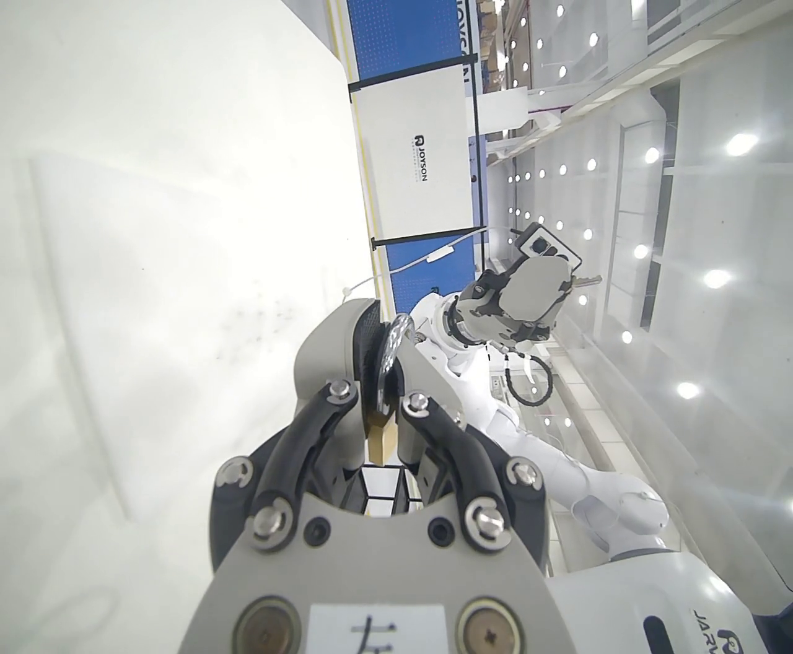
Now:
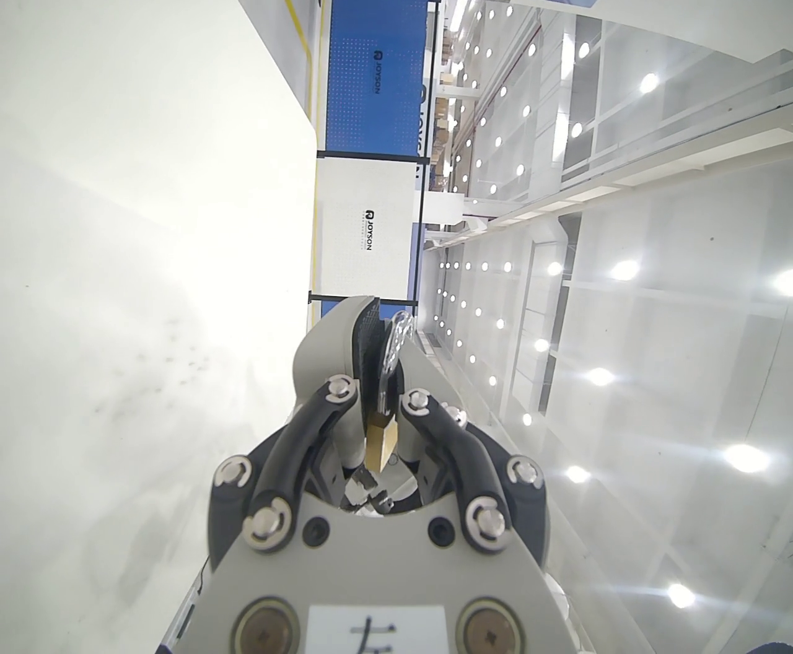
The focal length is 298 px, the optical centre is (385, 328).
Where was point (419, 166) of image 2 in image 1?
[466, 67]
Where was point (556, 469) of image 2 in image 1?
[662, 386]
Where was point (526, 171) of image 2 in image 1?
[601, 39]
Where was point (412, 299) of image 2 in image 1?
[480, 225]
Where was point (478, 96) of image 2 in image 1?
out of view
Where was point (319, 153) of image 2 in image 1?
[353, 86]
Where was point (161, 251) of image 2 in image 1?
[232, 223]
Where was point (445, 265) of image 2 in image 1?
[514, 178]
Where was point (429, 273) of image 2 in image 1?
[496, 192]
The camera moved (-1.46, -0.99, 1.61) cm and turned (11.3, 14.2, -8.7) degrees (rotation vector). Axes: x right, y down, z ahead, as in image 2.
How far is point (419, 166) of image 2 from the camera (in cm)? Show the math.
Match in image 1: (466, 67)
Lens distortion: too large to triangulate
Depth ≈ 298.1 cm
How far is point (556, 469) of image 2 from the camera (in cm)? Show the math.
Match in image 1: (662, 386)
Lens distortion: too large to triangulate
Depth ≈ 700.4 cm
